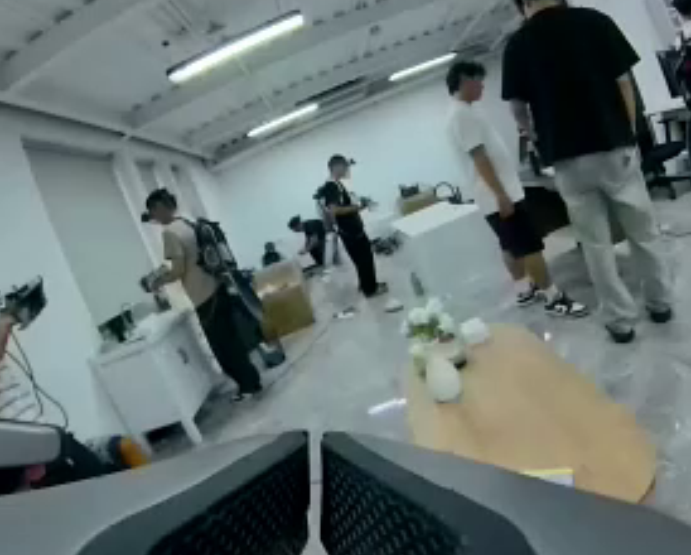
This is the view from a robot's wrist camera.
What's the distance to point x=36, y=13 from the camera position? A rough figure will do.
1.52 m
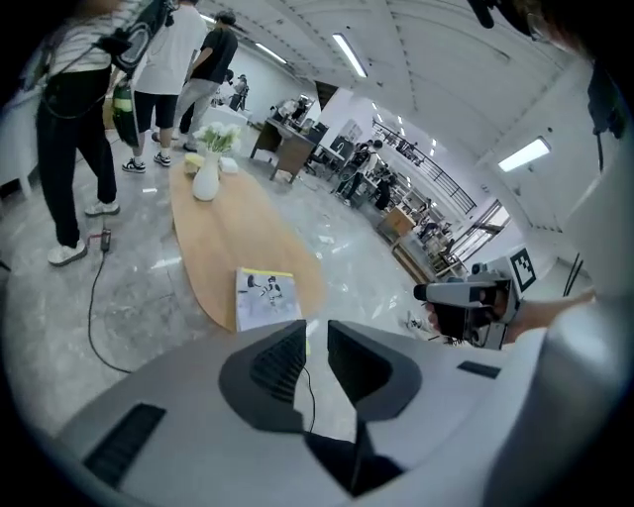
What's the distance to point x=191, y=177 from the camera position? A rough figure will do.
0.50 m
